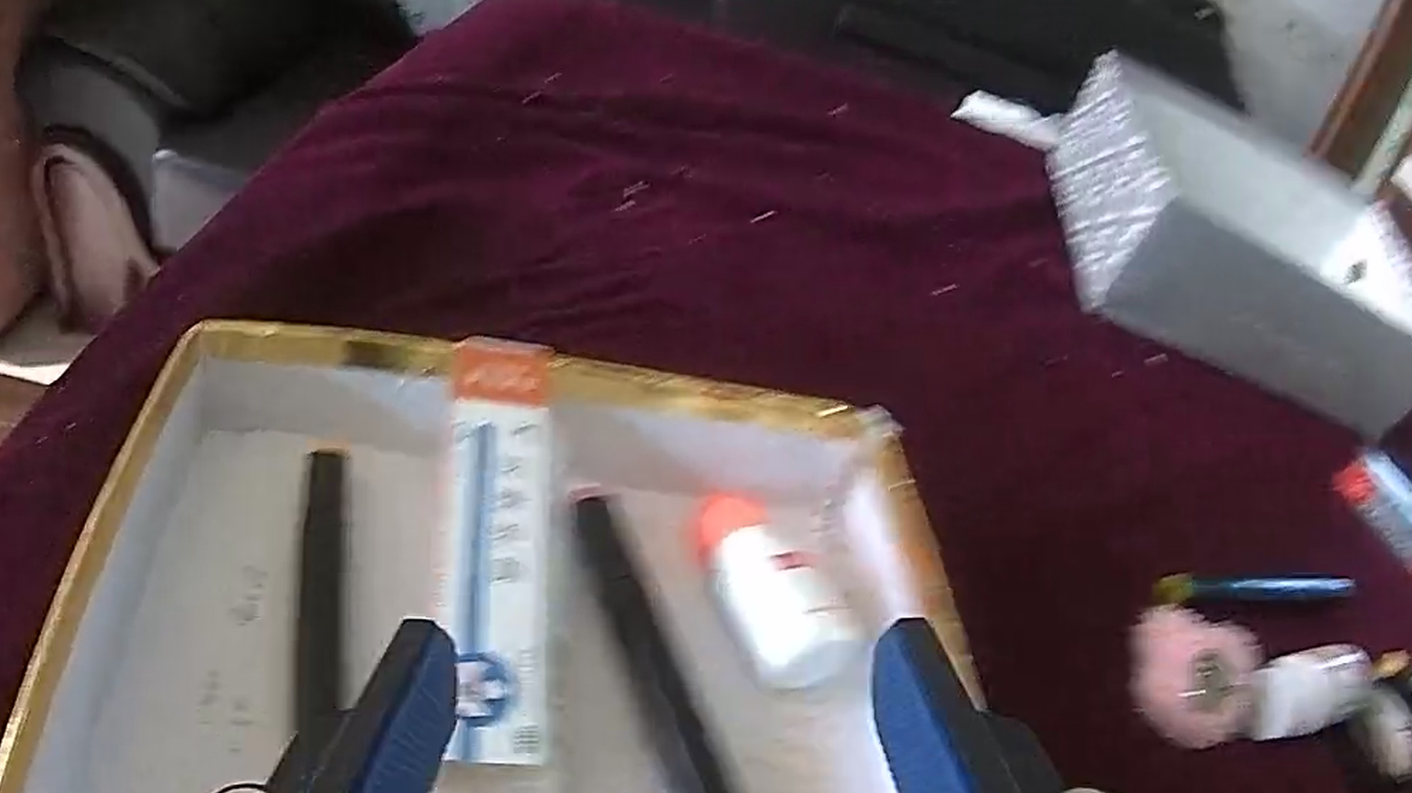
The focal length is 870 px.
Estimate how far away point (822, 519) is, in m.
0.292
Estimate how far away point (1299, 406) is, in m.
0.479
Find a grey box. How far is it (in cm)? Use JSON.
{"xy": [1214, 239], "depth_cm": 41.0}
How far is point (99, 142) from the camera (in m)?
1.000
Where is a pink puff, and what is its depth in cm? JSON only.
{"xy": [1166, 641], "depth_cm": 27.3}
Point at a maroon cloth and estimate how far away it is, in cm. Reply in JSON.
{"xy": [577, 175], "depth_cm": 43.0}
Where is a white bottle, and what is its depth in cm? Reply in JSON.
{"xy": [790, 615], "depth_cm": 25.1}
